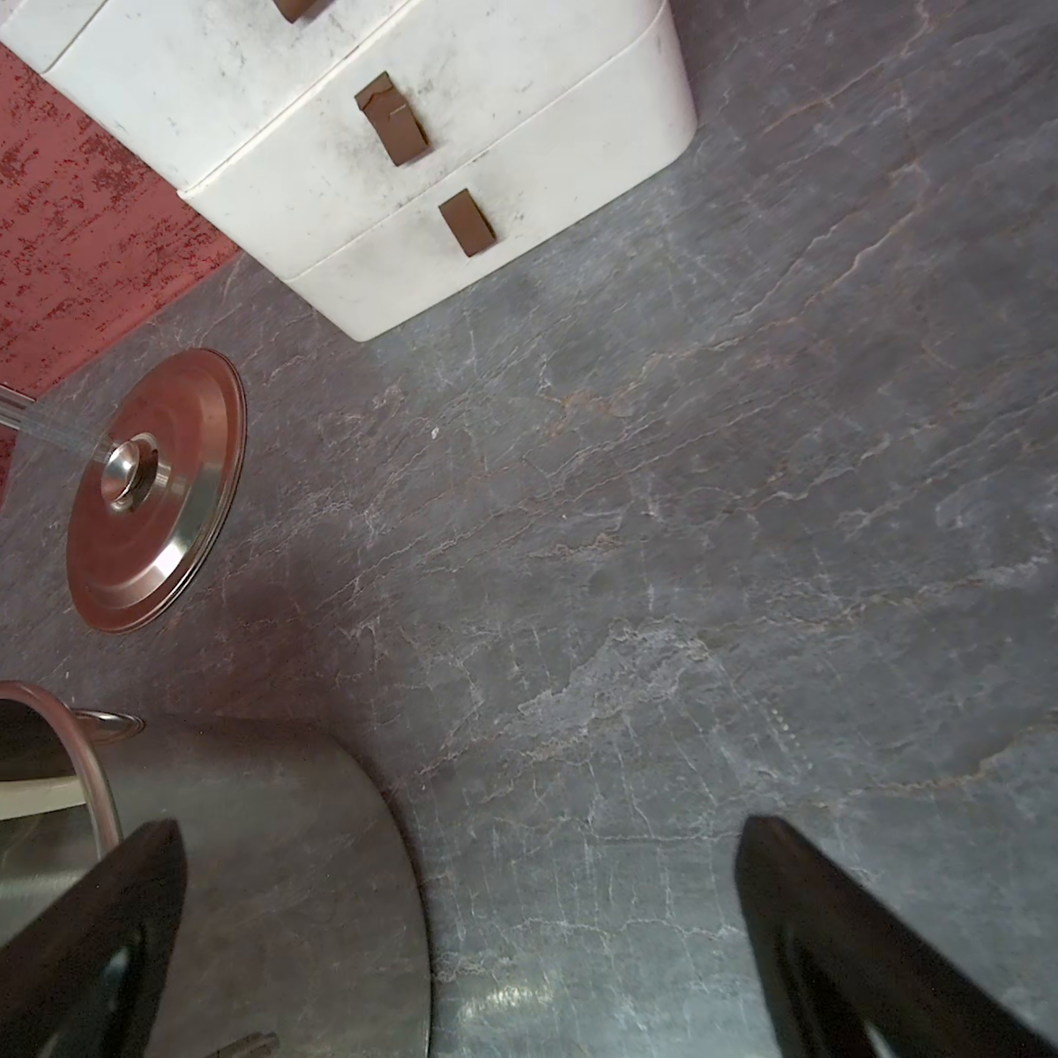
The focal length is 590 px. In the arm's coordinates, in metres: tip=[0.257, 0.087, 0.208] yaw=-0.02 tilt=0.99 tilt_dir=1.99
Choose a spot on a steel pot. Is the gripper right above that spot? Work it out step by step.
Steel pot: at (300, 945)
Spot straight below the gripper: (711, 811)
Offset right in the picture ≈ -0.129 m
Offset up in the picture ≈ -0.043 m
Picture right, in the arm's axes = (cos(yaw), sin(yaw)) = (cos(-0.02), sin(-0.02)) = (1.000, -0.020)
Picture up, in the arm's axes = (-sin(yaw), cos(yaw)) = (0.020, 1.000)
Move = offset right · picture right + offset up · picture up = -0.129 · (1.000, -0.020) + (-0.043) · (0.020, 1.000) = (-0.130, -0.040) m
Target = tip + move = (0.257, 0.087) + (-0.130, -0.040) = (0.127, 0.047) m
Distance to move = √((-0.130)² + (-0.040)²) = 0.136 m
Lined up (within 0.02 m)? 0.136 ≥ 0.02, so no
